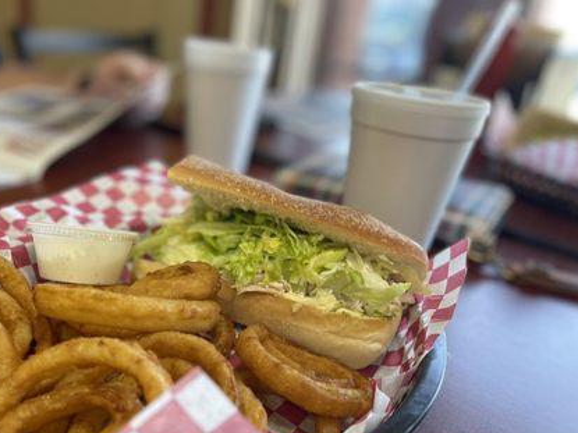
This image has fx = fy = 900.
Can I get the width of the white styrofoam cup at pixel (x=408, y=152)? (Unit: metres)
0.089 metres
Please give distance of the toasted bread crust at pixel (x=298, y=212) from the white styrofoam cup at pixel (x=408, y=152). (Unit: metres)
0.100 metres
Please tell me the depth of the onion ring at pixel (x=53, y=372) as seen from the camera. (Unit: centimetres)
41.2 centimetres
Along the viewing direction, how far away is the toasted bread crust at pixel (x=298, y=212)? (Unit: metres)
0.503 metres
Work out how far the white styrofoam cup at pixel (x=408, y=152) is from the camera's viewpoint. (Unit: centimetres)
55.8 centimetres
